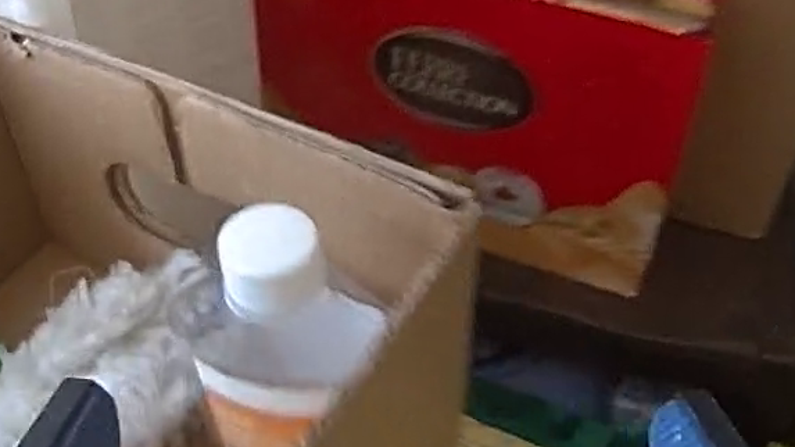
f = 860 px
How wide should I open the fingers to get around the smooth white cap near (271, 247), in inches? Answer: 1.1 inches
